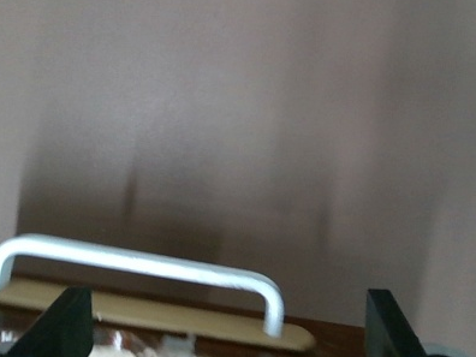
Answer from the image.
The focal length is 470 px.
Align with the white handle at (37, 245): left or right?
Left
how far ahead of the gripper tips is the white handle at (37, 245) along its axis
About 10.1 cm
